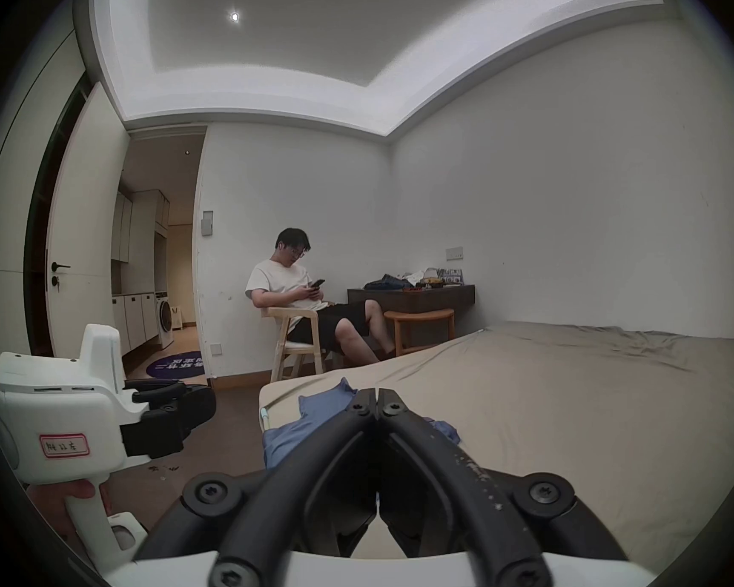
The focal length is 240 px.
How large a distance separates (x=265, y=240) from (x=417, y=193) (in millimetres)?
1443

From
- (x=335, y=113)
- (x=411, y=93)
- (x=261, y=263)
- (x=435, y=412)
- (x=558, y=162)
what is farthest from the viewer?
(x=335, y=113)

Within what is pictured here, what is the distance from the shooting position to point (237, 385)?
1748 millimetres

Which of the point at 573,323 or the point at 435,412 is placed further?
the point at 573,323

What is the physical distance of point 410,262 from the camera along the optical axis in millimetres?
2318

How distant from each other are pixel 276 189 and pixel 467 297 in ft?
5.946

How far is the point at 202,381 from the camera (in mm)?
1857

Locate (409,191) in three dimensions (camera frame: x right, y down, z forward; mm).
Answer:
(417, -1009, 2232)

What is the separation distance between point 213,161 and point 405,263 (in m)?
2.081

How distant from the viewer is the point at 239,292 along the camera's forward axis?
1801mm

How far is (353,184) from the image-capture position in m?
2.256

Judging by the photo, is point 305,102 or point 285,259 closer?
point 285,259

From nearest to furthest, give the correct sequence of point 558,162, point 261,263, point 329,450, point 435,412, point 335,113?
point 329,450
point 435,412
point 558,162
point 261,263
point 335,113

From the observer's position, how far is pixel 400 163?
2.314 metres

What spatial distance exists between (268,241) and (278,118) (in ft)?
3.945

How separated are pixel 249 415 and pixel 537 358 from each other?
5.295 feet

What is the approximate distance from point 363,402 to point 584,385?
0.756 m

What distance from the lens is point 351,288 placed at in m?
2.205

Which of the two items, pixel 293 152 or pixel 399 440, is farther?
pixel 293 152

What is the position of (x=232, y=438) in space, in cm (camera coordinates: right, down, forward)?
(-75.5, 80.5, 106.0)

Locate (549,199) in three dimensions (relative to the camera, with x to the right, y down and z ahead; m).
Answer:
(1.075, -0.552, 1.083)

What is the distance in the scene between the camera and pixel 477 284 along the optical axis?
1655mm

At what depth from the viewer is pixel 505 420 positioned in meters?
0.441
